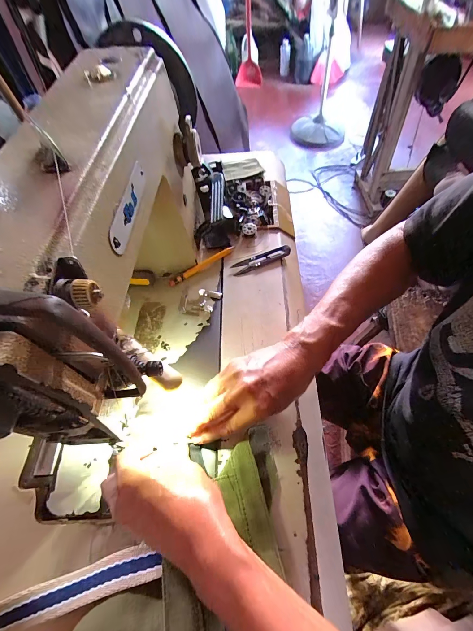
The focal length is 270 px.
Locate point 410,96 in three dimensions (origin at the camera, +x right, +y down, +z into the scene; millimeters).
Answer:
(838, -1000, 1367)

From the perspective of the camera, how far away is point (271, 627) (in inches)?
5.19

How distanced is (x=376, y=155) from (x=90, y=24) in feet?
4.831

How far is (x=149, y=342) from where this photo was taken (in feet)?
1.269

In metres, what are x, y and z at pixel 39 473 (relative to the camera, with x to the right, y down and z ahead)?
(-0.211, 0.176, 0.295)

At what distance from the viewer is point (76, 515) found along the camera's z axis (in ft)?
0.865

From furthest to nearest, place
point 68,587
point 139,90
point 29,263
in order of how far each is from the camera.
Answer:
1. point 139,90
2. point 68,587
3. point 29,263

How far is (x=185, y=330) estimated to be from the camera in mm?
393

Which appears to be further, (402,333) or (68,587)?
(402,333)

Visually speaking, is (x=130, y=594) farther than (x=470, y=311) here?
No

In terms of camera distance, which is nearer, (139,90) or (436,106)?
(139,90)

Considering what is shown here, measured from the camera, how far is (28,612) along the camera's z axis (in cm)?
21.4

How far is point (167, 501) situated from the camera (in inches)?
7.35

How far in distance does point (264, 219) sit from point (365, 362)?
32.3cm

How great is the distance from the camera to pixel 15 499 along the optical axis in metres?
0.282

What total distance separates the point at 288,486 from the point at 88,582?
0.634 ft

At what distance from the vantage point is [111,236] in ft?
0.715

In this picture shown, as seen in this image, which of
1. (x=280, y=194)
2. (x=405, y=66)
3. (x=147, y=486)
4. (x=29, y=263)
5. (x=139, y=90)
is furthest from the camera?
(x=405, y=66)

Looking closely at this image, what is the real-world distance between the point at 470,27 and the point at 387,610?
80.97 inches

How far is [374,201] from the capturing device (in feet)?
5.812

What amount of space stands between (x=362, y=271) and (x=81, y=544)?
41.4cm

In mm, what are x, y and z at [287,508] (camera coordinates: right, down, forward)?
(53, 196, 242)

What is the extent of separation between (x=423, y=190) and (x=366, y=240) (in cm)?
32.5
